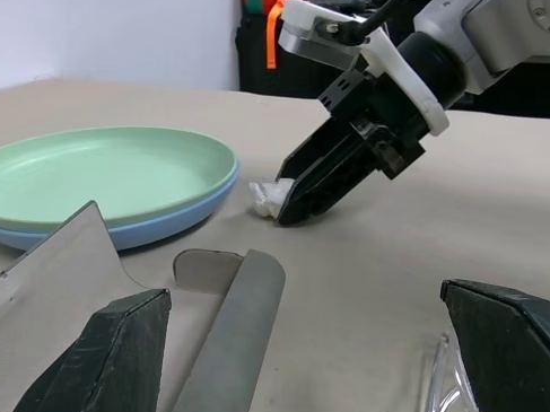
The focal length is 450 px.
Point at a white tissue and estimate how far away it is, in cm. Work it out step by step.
Position in the image: (268, 194)
Opposite edges: (271, 182), (275, 218)
Span in pixels = √((275 - 271)² + (218 - 182)²) = 36 px
Physical span ≈ 2.4 cm
Depth = focal length · physical span / span in pixels = 450 · 2.4 / 36 = 30.0 cm
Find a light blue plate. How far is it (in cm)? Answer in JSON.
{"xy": [140, 234], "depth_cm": 25.6}
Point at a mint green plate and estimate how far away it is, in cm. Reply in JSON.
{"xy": [142, 172], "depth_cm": 36.5}
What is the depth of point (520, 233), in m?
0.289
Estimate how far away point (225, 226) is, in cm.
29.8
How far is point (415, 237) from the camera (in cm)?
28.1
